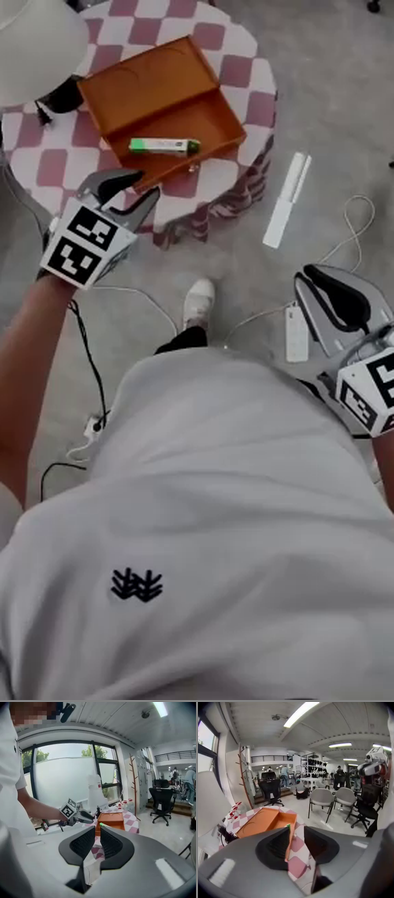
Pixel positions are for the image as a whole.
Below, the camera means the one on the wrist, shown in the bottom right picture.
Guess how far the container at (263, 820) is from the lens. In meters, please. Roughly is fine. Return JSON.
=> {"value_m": 0.3}
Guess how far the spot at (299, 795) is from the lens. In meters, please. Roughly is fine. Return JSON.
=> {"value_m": 2.1}
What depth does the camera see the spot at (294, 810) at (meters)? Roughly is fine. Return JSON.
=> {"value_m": 1.6}
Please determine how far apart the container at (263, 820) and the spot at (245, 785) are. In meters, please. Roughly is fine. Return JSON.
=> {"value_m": 1.0}
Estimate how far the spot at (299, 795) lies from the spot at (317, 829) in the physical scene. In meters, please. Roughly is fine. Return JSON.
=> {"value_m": 2.1}
